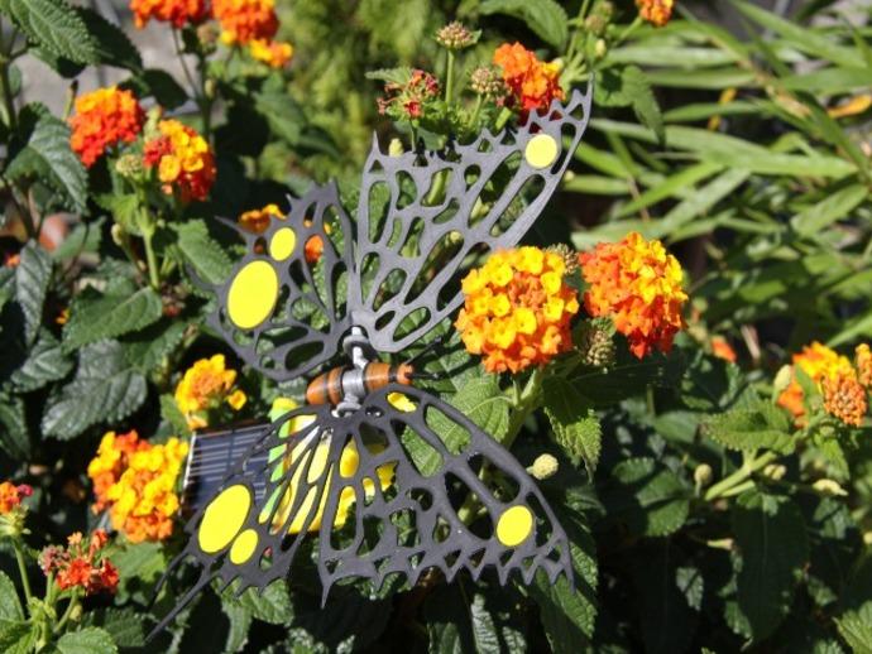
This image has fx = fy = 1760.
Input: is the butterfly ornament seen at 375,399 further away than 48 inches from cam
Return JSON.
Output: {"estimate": false}
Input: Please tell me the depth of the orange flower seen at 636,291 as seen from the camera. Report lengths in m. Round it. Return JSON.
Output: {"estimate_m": 0.50}
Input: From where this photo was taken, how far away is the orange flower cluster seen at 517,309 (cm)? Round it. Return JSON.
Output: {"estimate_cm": 47}
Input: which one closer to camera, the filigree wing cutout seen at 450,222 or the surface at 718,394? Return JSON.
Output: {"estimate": "filigree wing cutout seen at 450,222"}
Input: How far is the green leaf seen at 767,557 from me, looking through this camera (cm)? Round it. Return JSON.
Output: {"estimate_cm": 60}
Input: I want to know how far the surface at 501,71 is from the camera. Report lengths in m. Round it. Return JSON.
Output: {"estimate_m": 0.58}
